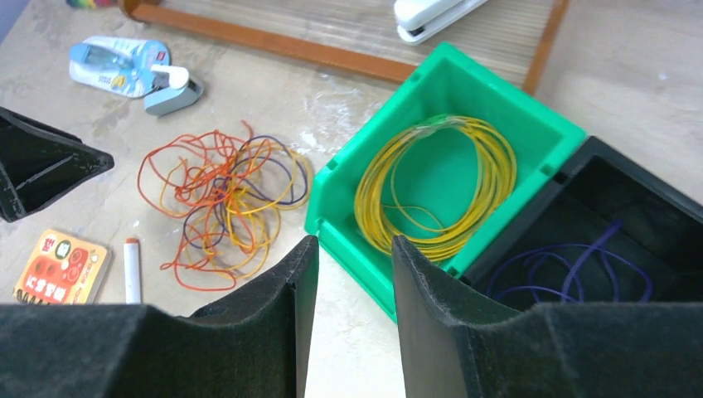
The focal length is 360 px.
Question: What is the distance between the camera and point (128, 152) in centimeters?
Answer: approximately 42.6 cm

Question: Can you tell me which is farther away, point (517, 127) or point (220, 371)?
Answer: point (517, 127)

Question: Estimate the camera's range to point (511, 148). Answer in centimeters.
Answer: approximately 29.5 cm

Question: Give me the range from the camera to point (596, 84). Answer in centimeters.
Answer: approximately 30.8 cm

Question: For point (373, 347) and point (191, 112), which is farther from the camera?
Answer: point (191, 112)

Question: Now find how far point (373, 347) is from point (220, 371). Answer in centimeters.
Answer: approximately 27.3 cm

